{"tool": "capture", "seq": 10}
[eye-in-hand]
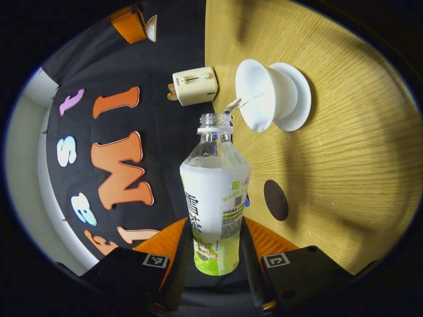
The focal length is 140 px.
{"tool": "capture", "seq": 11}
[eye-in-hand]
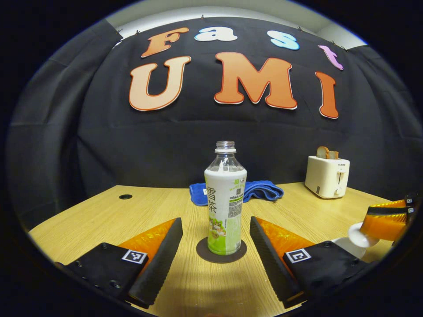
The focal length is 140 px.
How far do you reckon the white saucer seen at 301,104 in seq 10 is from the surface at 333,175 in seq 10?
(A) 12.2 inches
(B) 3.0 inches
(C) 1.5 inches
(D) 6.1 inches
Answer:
B
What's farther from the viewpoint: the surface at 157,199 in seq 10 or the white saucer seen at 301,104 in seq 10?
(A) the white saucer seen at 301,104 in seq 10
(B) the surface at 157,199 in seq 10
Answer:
B
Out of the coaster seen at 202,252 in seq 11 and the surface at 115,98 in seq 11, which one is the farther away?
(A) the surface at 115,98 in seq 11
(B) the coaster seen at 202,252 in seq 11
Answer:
A
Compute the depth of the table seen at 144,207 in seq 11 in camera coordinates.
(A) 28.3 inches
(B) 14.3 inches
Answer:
B
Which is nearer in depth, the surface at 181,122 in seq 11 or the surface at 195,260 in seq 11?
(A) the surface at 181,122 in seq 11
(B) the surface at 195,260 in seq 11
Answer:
B
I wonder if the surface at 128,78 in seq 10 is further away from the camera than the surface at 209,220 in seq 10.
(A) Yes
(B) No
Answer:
A
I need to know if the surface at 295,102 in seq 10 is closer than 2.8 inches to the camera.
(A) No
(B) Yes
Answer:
A
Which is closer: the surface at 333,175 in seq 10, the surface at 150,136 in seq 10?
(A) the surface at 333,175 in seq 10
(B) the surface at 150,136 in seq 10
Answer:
A
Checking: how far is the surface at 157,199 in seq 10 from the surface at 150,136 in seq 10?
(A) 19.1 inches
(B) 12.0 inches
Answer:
B
